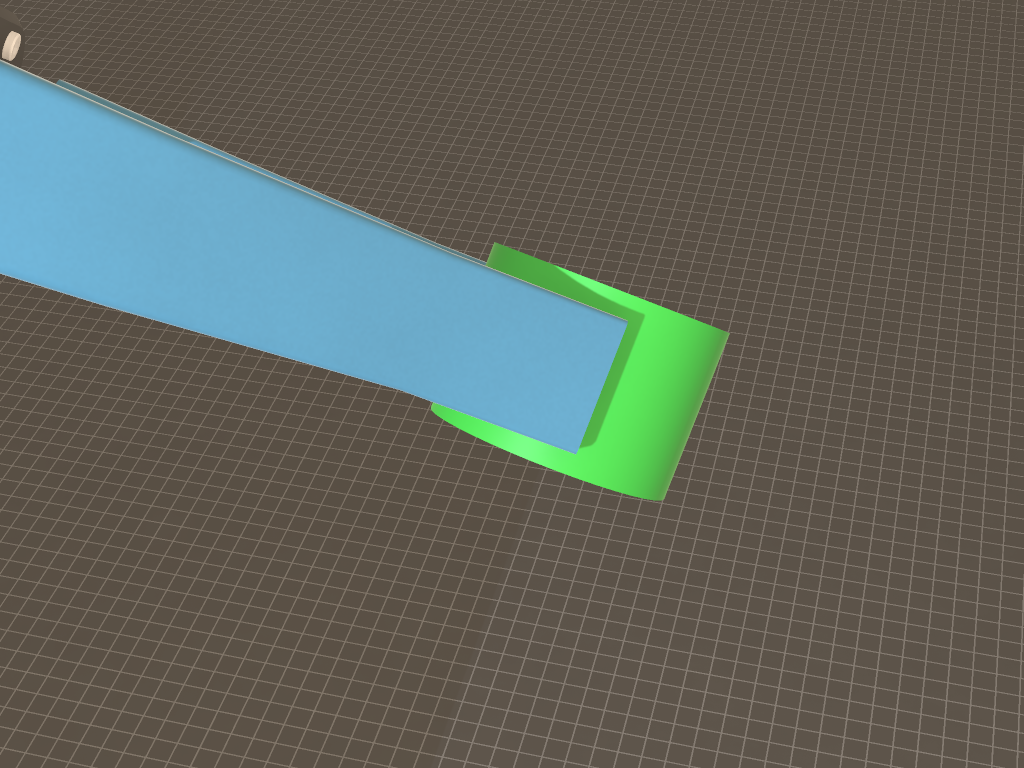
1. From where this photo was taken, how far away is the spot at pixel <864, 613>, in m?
1.47m
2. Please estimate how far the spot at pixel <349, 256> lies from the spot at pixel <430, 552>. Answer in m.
1.31m
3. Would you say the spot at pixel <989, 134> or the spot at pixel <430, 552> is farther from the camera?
the spot at pixel <989, 134>
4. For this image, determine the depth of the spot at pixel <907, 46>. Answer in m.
2.25m
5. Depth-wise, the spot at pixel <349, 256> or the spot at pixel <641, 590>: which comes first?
the spot at pixel <349, 256>
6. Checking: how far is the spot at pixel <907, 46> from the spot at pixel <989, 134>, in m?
0.23m
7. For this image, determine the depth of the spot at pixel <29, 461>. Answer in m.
1.64m
